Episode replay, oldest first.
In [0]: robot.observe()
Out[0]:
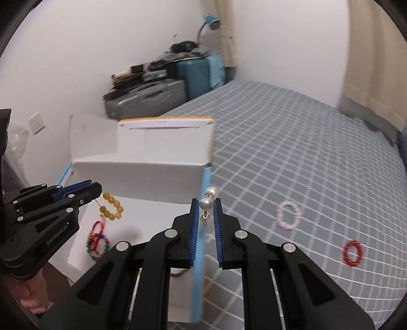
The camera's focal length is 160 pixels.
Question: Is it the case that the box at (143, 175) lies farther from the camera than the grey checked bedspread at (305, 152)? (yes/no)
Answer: No

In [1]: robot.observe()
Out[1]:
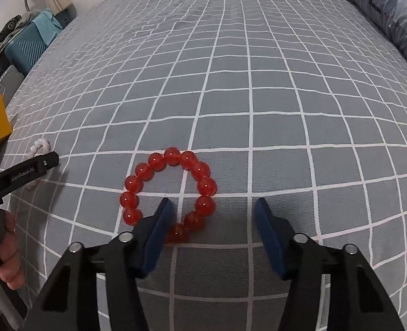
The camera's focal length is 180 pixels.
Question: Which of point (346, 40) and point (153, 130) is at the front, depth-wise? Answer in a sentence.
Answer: In the depth comparison of point (346, 40) and point (153, 130), the closer one is point (153, 130).

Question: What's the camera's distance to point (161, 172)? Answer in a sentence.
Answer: The camera is separated from point (161, 172) by 0.144 meters.

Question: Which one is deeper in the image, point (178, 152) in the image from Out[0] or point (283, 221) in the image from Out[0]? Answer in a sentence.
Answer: For point (283, 221) in the image from Out[0] versus point (178, 152) in the image from Out[0], the deeper object is point (178, 152) in the image from Out[0].

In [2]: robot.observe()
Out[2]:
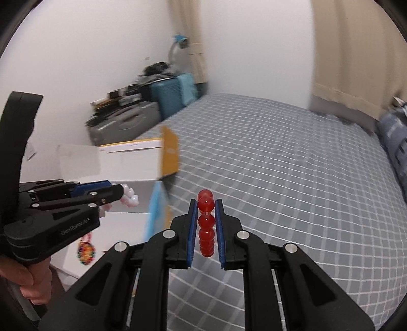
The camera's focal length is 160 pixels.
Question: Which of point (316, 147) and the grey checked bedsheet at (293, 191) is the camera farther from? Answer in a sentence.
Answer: Of point (316, 147) and the grey checked bedsheet at (293, 191), the one farther from the camera is point (316, 147).

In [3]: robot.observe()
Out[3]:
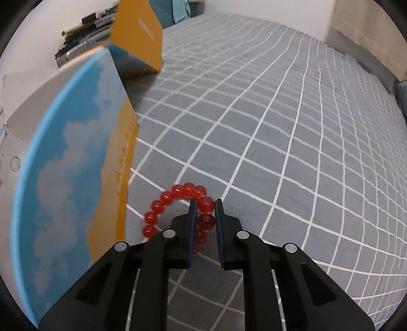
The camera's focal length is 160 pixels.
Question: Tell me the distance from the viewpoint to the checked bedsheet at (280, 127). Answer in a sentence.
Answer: Relative to the camera, the checked bedsheet at (280, 127) sits at a depth of 0.202 meters.

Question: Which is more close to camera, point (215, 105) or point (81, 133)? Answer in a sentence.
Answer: Of point (215, 105) and point (81, 133), the lower depth value goes to point (81, 133).

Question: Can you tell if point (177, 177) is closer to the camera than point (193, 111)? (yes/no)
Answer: Yes

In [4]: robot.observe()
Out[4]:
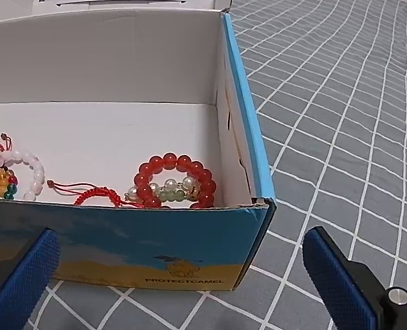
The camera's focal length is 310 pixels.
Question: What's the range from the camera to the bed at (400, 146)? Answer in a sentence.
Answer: The camera sees the bed at (400, 146) at a depth of 0.354 meters.

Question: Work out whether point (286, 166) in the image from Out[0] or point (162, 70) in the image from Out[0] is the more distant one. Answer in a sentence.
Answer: Between point (286, 166) in the image from Out[0] and point (162, 70) in the image from Out[0], the more distant from the lens is point (162, 70) in the image from Out[0].

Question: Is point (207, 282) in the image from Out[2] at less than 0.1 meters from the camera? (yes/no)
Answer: No

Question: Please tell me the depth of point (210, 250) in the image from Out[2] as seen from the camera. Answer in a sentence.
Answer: Point (210, 250) in the image from Out[2] lies at roughly 0.133 meters from the camera.

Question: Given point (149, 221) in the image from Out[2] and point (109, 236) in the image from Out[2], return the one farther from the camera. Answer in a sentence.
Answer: Given point (149, 221) in the image from Out[2] and point (109, 236) in the image from Out[2], the farther one from the lens is point (109, 236) in the image from Out[2].

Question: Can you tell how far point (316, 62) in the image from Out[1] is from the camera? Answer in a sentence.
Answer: The distance from the camera to point (316, 62) in the image from Out[1] is 0.192 meters.

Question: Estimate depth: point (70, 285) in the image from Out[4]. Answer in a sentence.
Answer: The z-distance from the camera to point (70, 285) in the image from Out[4] is 0.210 meters.

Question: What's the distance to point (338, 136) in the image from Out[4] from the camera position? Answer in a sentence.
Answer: From where the picture was taken, point (338, 136) in the image from Out[4] is about 0.352 meters away.

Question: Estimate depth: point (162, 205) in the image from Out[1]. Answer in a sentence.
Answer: Judging by eye, point (162, 205) in the image from Out[1] is 0.105 meters from the camera.

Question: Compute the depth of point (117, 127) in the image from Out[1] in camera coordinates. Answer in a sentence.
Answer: The distance between the lens and point (117, 127) in the image from Out[1] is 0.177 meters.

